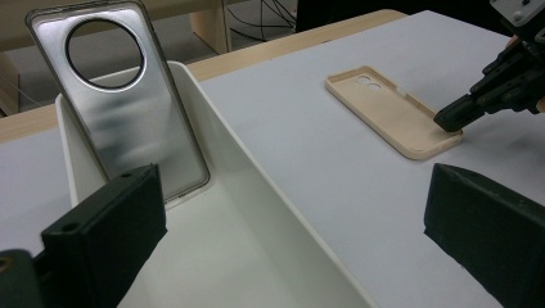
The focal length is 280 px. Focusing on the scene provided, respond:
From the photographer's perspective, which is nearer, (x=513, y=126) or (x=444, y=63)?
(x=513, y=126)

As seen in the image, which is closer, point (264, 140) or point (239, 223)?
point (239, 223)

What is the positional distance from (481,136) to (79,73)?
39.9cm

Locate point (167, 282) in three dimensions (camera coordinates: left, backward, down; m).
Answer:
(0.076, -0.201, 0.094)

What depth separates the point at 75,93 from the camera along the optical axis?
0.206 metres

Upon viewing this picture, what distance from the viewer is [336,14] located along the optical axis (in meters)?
1.431

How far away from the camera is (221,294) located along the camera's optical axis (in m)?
0.195

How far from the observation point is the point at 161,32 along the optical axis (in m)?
2.130

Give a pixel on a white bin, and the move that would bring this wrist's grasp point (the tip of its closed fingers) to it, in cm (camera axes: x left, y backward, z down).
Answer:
[257, 167], offset (1.8, -4.1, 0.0)

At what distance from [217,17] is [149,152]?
165.5cm

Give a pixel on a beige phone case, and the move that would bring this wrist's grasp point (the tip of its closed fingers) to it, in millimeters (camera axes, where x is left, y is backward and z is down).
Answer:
(392,109), offset (-141, -234, -63)

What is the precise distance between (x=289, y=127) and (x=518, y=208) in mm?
269

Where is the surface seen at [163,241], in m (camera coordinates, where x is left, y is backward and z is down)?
(0.087, -0.223, 0.071)

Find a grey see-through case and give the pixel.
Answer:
[121,96]

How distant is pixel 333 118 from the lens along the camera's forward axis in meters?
0.338

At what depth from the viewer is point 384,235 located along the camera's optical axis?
0.231 metres

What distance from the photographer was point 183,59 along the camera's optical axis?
5.987 ft

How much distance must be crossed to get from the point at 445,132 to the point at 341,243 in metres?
0.193

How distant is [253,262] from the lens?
212mm

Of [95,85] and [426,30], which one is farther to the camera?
[426,30]
